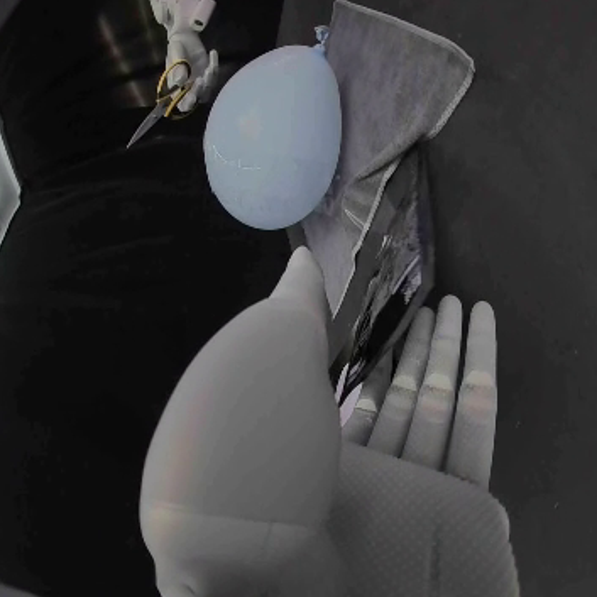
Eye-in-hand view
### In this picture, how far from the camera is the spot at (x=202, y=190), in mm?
1005 mm, roughly.

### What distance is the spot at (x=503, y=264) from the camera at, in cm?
Close to 11.3 cm.

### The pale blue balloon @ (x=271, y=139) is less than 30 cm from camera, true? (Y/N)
Y

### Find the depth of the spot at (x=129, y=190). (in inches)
I'd estimate 37.4 in.

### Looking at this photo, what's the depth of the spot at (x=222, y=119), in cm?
Somewhere near 22.5 cm.

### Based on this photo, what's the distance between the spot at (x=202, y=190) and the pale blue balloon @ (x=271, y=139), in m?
Roughly 0.939 m.

